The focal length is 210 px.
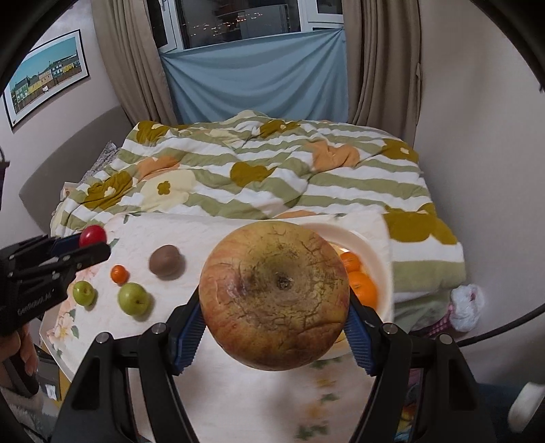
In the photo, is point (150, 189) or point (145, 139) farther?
point (145, 139)

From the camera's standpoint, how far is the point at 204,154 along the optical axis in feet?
2.944

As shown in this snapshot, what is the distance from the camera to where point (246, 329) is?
68 millimetres

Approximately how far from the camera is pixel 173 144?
86.4 cm

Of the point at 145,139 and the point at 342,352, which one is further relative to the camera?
the point at 145,139

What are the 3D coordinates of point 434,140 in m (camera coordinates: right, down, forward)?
(0.803, -0.458, 0.731)

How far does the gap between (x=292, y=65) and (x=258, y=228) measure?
1.443 metres

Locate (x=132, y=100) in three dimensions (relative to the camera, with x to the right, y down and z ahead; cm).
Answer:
(-110.0, -103.4, 111.0)

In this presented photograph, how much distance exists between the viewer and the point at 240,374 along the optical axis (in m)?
0.214

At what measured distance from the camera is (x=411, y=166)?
0.706m

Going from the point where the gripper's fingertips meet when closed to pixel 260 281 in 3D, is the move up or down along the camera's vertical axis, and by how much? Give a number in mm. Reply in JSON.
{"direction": "up", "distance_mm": 19}

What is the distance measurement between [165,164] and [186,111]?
83.9 centimetres

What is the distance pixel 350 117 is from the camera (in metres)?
1.163

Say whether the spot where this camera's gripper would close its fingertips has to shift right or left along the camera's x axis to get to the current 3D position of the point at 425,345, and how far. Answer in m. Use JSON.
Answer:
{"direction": "right", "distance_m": 0.062}

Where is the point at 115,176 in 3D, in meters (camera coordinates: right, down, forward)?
(-0.854, -0.304, 0.867)

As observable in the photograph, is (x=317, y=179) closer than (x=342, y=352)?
No

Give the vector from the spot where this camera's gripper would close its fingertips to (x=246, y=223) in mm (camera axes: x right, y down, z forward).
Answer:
(-51, -54, 260)

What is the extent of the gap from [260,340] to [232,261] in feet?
0.104

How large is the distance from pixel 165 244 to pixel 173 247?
0.067 meters

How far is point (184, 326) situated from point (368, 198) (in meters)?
0.672

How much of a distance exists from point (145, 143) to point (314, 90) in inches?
44.09

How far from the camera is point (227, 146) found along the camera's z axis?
2.968 feet

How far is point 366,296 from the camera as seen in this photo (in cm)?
21.3

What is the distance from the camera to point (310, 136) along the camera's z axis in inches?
36.11

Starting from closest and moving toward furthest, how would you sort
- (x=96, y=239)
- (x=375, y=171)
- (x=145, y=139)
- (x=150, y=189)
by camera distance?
(x=96, y=239), (x=375, y=171), (x=150, y=189), (x=145, y=139)

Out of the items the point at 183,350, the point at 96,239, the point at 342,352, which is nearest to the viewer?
the point at 183,350

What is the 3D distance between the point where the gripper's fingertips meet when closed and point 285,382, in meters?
0.161
